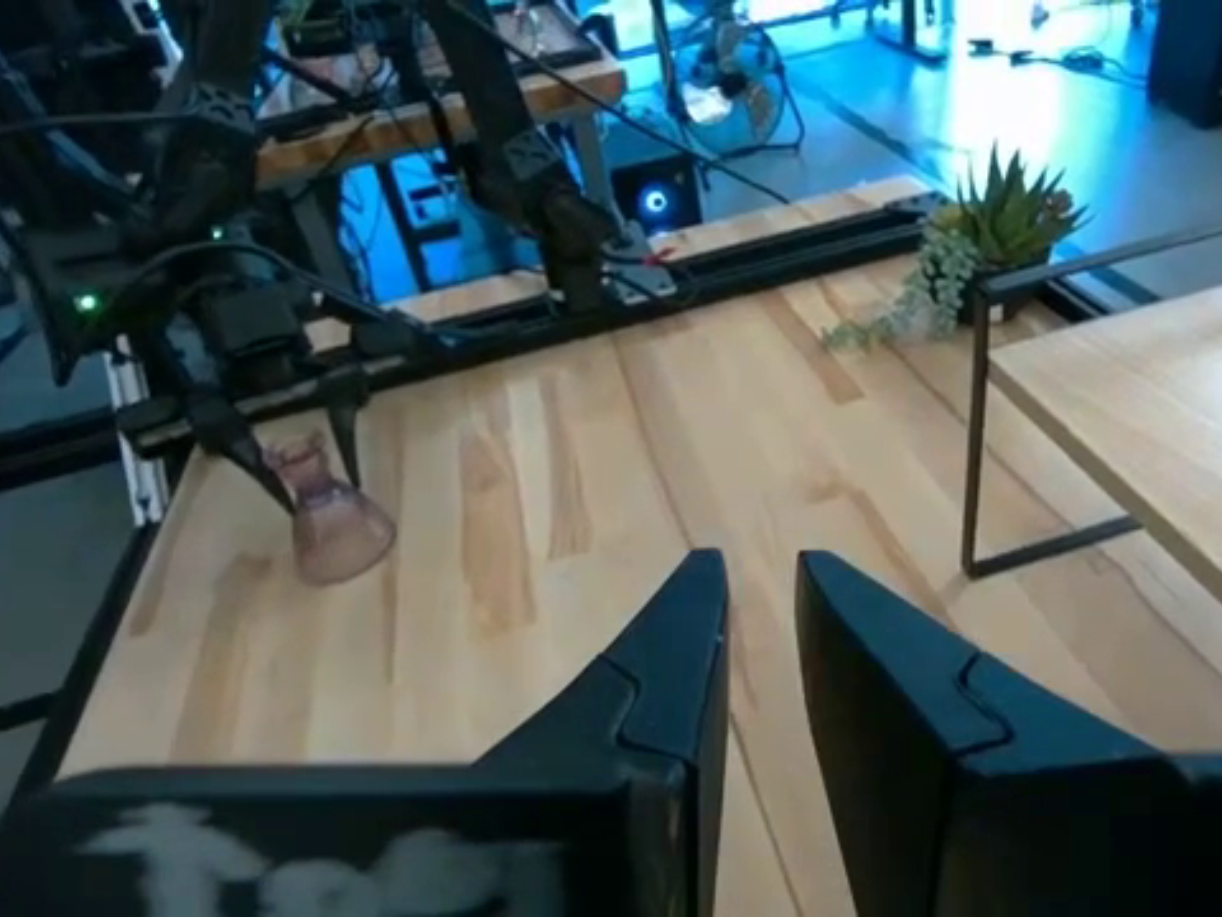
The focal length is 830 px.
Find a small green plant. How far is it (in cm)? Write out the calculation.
Pixel: (999, 227)
Endpoints: (860, 348), (1049, 174)
Size in the image = √((1049 − 860)² + (348 − 174)²) = 257 px
Real size ≈ 18.9 cm
Distance from the camera = focal length × real size / size in the image = 830 × 18.9 / 257 = 61.0 cm
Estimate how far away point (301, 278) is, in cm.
52.6
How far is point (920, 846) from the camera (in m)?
0.068
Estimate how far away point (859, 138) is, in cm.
355.9
